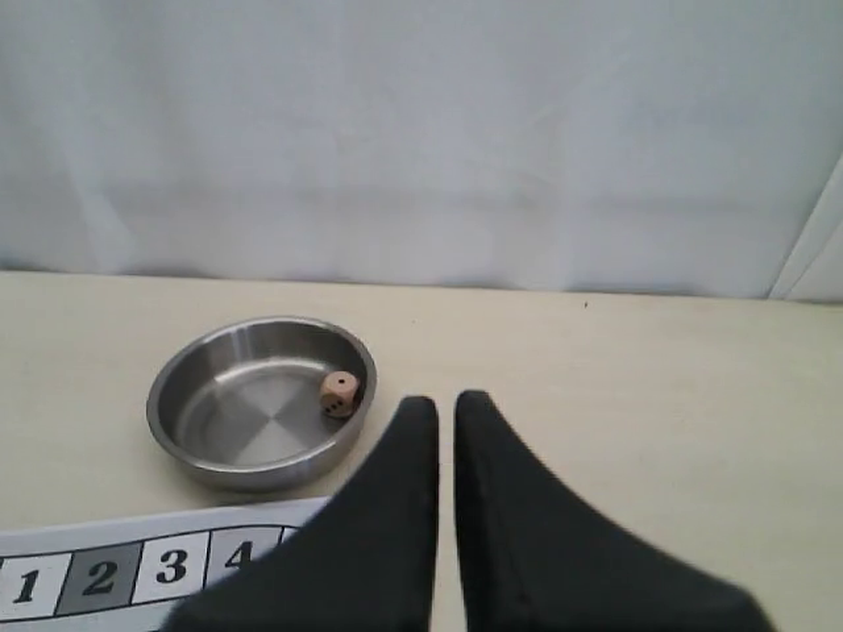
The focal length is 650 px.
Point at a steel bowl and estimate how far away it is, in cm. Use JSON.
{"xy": [232, 404], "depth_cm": 56.5}
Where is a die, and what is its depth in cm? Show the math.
Location: (337, 389)
Edge pixels: (333, 417), (342, 372)
Size in the image = √((342 − 333)² + (417 − 372)²) = 46 px
Actual size ≈ 3.9 cm
Depth = focal length × actual size / size in the image = 650 × 3.9 / 46 = 55.1 cm
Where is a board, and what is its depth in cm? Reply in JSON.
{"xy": [109, 576], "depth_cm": 43.9}
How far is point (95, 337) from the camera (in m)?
0.646
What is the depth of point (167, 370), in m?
0.534
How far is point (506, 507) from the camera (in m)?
0.077
